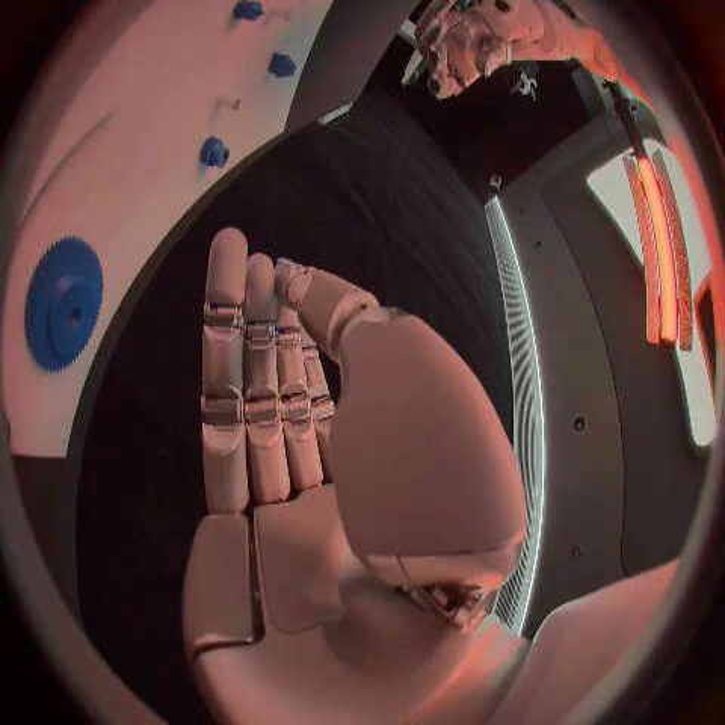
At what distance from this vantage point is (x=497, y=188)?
192.6 centimetres

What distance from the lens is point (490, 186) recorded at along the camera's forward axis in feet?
6.308

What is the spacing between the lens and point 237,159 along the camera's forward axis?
163 mm
